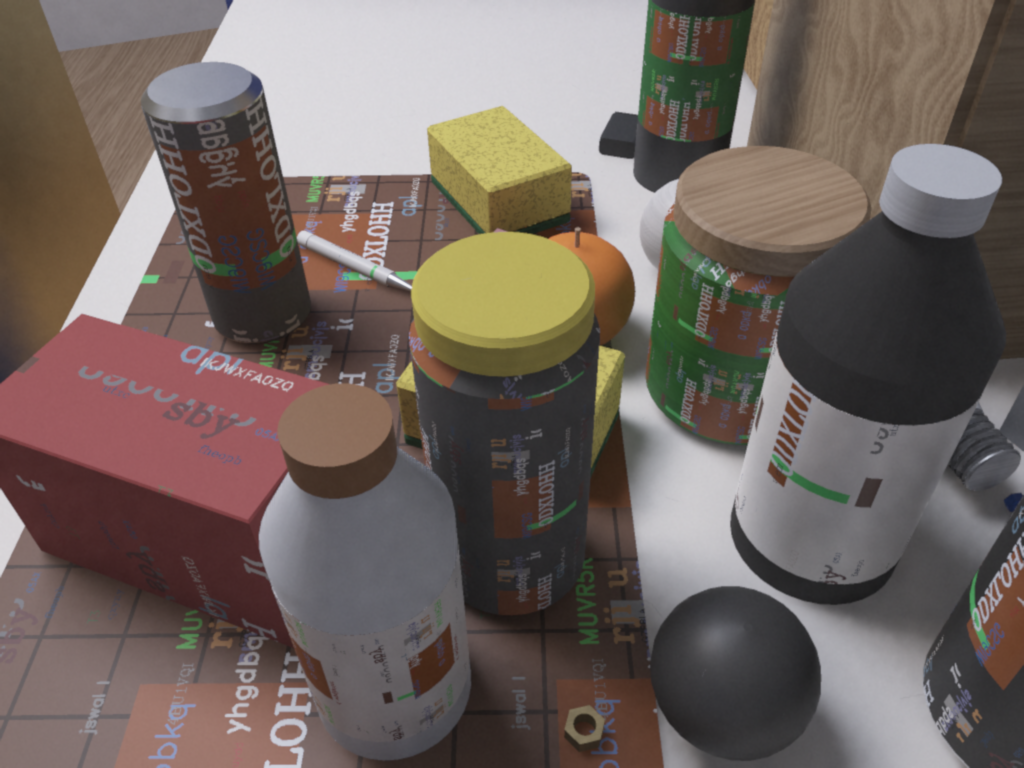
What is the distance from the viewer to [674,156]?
54.9cm

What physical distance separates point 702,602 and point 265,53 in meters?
0.612

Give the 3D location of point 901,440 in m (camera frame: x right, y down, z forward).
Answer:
(0.126, 0.018, 0.288)

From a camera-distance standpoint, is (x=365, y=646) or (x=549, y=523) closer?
(x=365, y=646)

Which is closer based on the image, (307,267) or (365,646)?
(365,646)

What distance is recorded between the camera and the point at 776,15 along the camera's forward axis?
1.778 feet

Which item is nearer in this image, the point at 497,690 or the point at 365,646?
the point at 365,646

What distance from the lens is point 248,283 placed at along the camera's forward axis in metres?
0.441

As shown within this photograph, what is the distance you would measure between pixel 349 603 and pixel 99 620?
0.548 feet

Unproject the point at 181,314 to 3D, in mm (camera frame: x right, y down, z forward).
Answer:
(-182, -38, 491)

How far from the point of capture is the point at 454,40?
2.438ft

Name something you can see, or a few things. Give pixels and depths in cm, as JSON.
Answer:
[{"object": "pen", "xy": [352, 261], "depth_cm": 51.0}, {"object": "bottle", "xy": [871, 384], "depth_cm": 27.6}]

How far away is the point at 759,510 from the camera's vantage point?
34.7cm

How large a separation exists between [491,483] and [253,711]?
0.424 ft

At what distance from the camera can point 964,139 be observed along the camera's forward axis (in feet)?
1.196

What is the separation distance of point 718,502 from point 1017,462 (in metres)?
0.125

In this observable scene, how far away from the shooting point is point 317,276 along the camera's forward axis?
51.4 cm

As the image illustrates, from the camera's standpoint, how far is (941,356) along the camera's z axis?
10.61 inches
